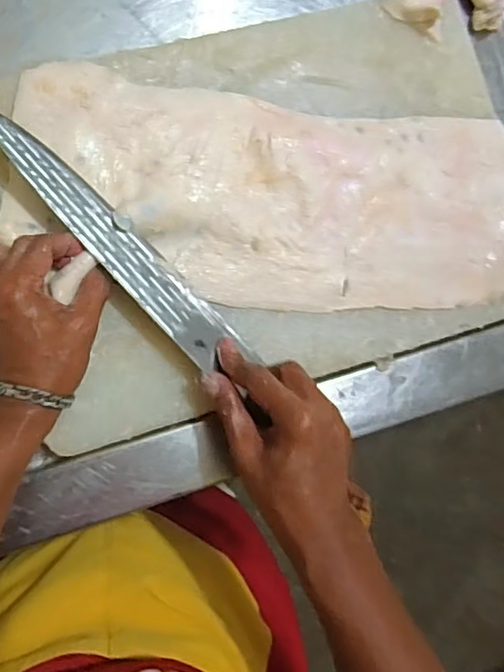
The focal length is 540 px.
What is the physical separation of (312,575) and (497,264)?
0.962 feet

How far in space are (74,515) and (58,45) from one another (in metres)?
0.38

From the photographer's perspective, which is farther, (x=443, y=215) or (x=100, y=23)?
(x=443, y=215)

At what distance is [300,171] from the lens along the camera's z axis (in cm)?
43.4

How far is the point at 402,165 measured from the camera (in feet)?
1.51

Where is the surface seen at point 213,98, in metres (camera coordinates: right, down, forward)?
(-0.031, -0.193, 0.417)

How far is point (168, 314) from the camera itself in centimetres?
39.8

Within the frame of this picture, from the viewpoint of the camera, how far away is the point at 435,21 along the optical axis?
1.526 ft

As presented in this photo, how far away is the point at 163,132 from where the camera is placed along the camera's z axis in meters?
0.41

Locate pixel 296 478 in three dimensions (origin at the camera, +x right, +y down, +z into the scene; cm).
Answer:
(2.4, 8.7, 36.9)

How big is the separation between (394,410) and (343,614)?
0.556ft

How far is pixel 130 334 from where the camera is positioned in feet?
1.36

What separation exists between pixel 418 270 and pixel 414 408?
0.11 metres

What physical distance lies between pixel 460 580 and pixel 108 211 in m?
1.35

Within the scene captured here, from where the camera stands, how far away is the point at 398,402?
48.2cm

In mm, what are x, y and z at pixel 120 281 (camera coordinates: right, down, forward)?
(-96, -41, 382)

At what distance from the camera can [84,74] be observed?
39.1cm

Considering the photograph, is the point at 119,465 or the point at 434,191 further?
the point at 434,191

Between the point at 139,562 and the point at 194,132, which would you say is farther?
the point at 139,562

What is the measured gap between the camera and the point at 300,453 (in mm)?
368

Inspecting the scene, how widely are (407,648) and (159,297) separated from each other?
0.869ft
